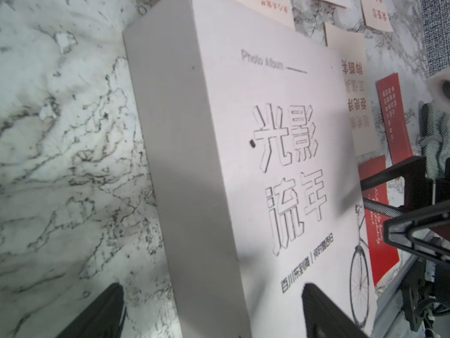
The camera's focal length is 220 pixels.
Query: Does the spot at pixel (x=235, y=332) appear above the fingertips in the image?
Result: no
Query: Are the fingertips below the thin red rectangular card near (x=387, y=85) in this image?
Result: yes
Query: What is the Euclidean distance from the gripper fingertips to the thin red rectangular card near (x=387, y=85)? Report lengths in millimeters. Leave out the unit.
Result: 394
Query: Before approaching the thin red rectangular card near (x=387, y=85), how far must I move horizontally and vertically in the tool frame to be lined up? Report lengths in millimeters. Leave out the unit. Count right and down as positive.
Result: 270, -48
